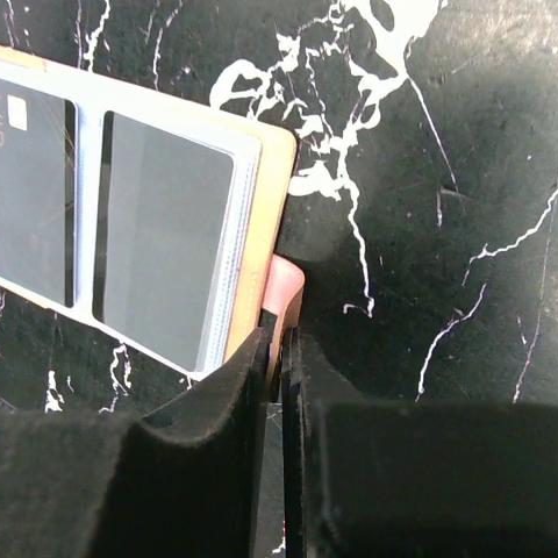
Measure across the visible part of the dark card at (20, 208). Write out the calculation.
Real size: about 8.5 cm
Edge pixels: (20, 86), (20, 285)
Apparent size = 285 - 86 = 199 px
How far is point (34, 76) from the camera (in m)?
0.166
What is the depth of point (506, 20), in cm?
11.2
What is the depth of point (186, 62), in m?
0.147
